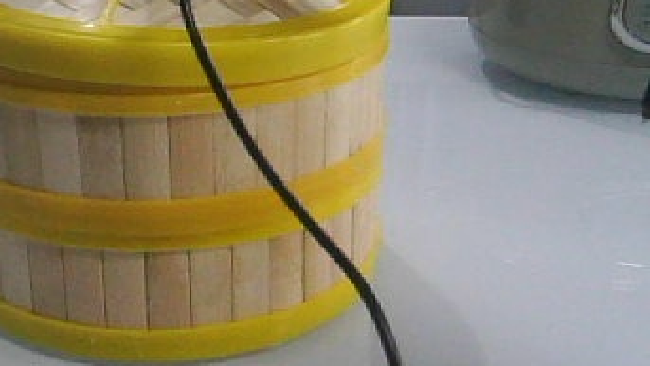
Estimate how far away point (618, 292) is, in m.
0.460
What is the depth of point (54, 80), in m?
0.356
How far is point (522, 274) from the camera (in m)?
0.477
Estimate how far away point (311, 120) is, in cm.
38.2
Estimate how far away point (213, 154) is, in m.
0.368
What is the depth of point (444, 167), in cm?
60.5
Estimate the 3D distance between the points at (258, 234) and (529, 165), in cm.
28.3
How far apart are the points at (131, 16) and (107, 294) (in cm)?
11.5
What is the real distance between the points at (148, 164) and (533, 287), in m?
0.217
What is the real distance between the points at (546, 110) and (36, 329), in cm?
46.0
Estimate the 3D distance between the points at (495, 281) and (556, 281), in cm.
3.1
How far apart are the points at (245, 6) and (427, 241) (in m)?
0.194
